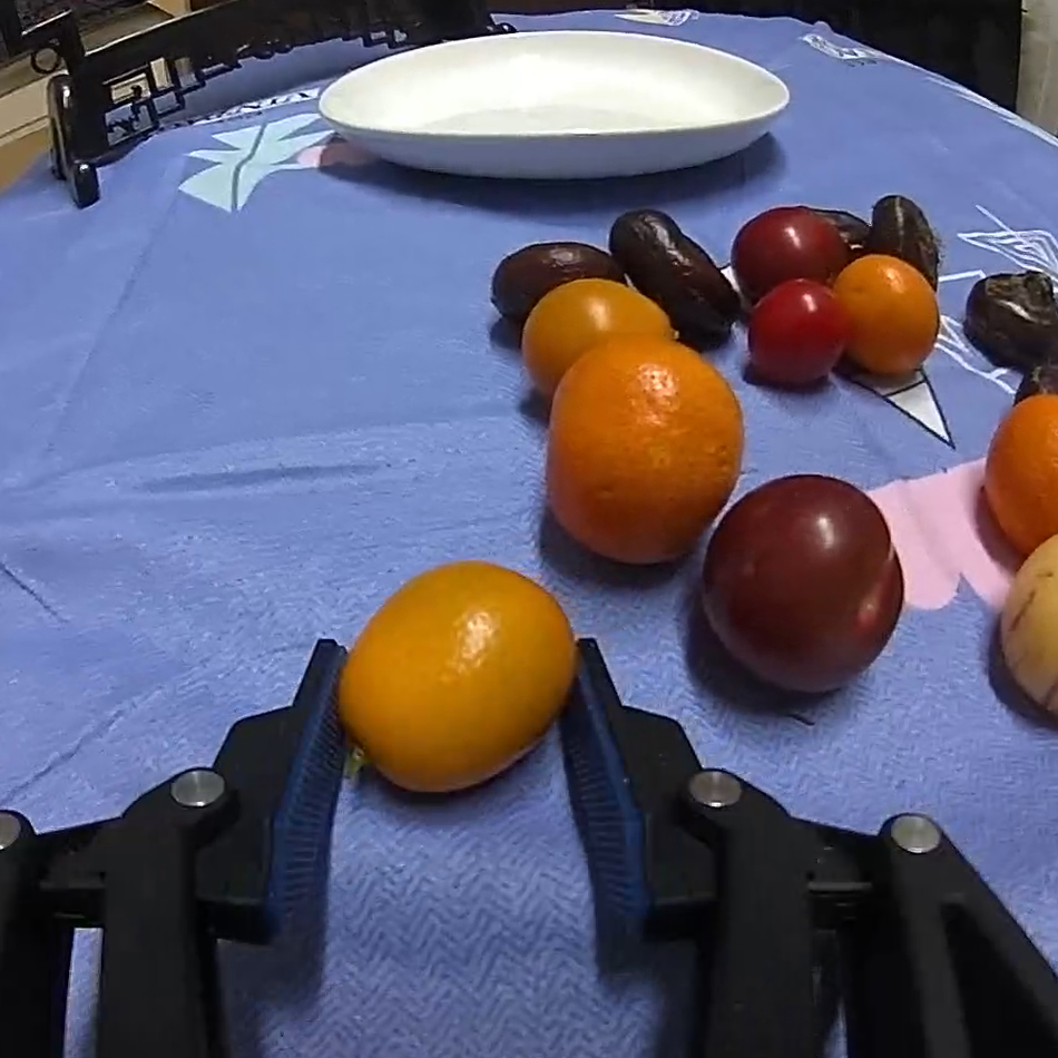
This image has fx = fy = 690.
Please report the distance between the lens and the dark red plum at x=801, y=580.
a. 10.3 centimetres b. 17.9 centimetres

a

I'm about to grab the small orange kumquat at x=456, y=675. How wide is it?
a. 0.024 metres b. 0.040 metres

b

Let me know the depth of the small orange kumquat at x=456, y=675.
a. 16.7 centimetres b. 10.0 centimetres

b

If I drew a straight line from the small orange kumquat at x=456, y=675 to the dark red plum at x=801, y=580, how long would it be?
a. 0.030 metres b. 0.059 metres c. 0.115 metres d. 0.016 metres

b

